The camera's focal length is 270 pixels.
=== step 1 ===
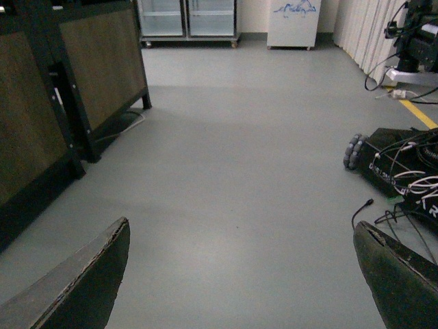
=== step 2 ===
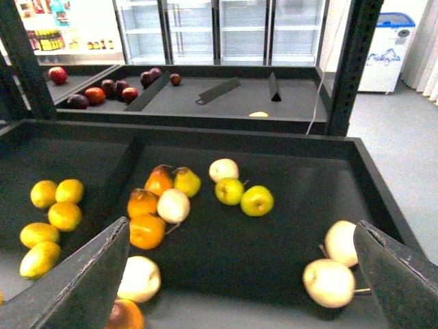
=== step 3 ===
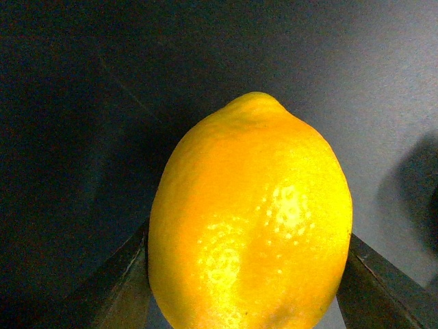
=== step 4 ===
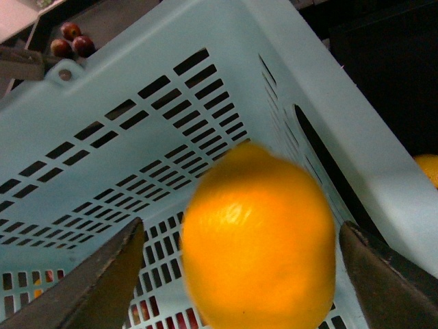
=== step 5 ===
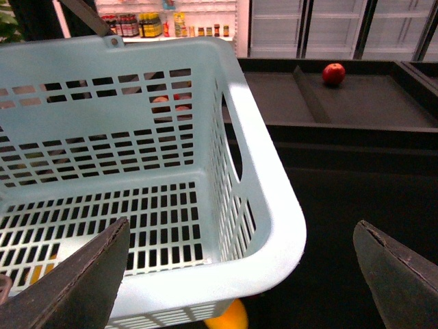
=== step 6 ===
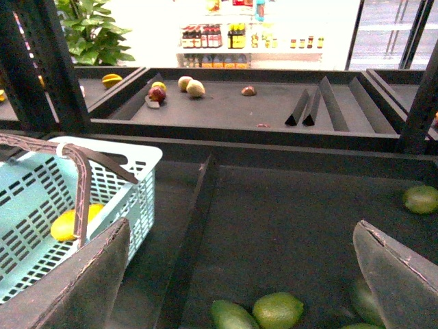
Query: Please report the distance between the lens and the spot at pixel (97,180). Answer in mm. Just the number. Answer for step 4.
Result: 256
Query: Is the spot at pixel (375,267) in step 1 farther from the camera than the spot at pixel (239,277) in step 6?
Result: Nope.
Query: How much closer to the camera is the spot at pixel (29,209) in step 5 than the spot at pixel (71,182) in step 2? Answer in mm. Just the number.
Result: 333
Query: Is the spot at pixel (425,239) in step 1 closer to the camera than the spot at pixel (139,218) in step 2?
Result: Nope.
